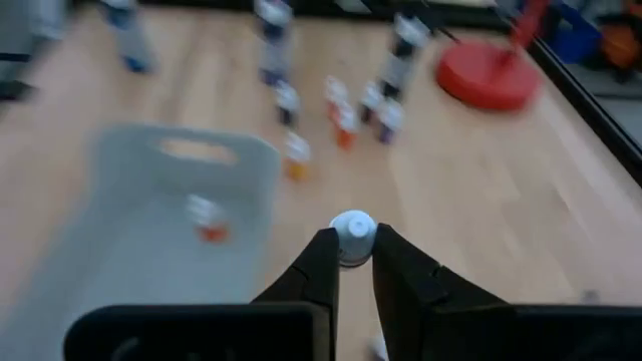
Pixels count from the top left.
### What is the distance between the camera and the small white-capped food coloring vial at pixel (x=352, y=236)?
It's 3.8 inches away.

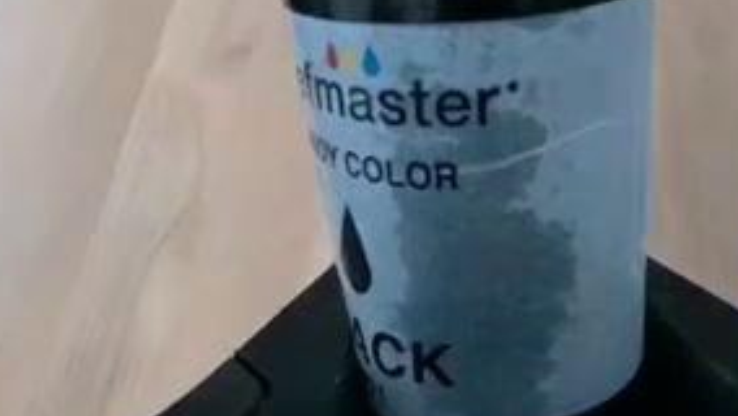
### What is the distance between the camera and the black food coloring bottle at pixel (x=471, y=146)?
It's 2.6 inches away.

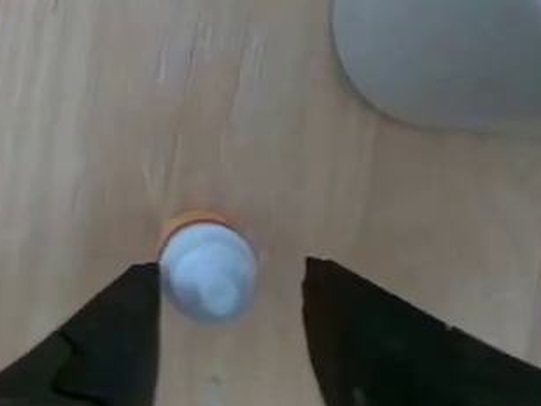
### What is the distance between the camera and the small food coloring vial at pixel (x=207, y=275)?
It's 3.7 inches away.

